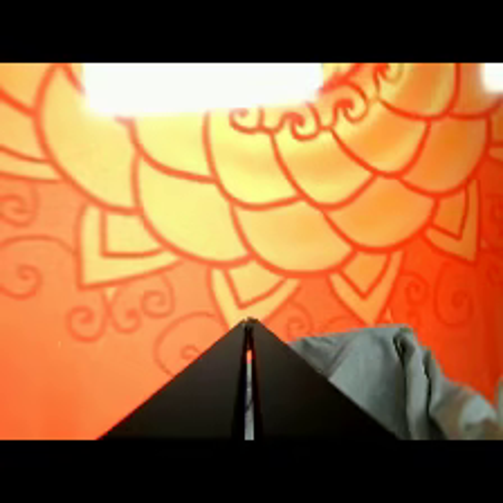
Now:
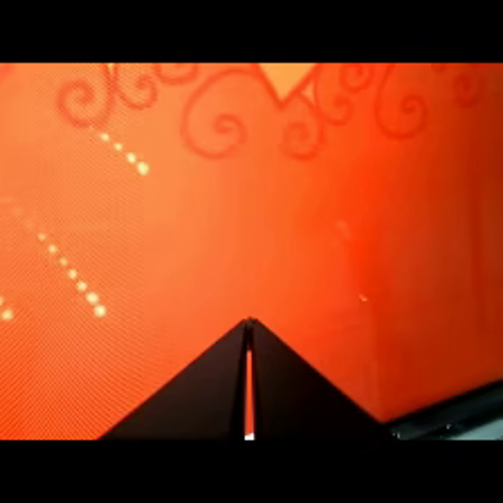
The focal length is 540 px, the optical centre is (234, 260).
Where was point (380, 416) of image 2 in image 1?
out of view
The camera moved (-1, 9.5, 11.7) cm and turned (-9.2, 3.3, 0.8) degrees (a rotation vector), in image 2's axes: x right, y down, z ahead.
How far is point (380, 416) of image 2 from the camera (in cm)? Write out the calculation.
Same point in image 1: out of view, so can't triangulate
Depth ~ 34.8 cm
